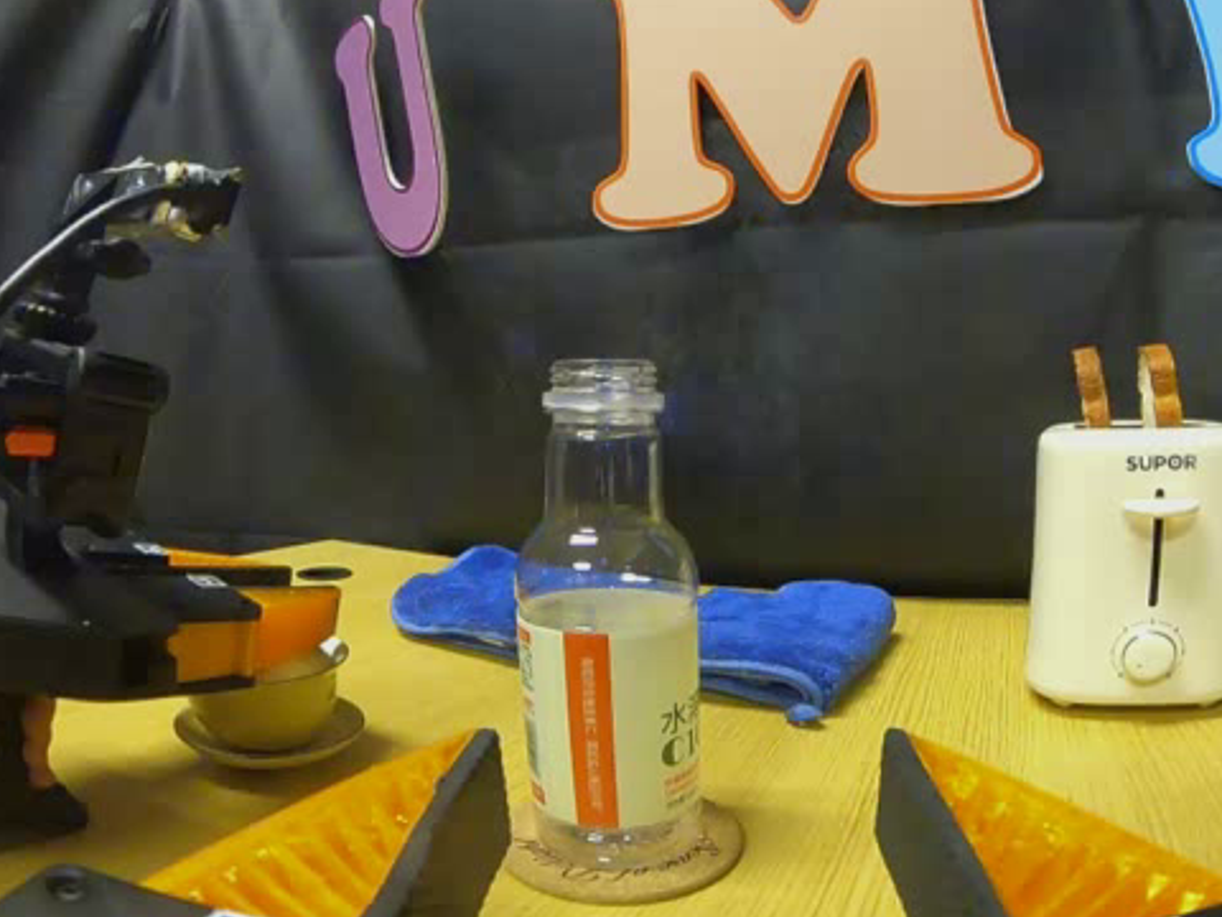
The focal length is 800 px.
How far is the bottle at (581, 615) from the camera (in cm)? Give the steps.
Actual size ≈ 5.7 cm
Edge pixels: (518, 615), (696, 615)
Apparent size = 696 − 518 = 178 px
Depth = focal length × actual size / apparent size = 800 × 5.7 / 178 = 25.6 cm
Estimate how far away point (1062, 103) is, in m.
0.561
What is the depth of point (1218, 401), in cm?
54.0
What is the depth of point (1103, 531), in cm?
38.7
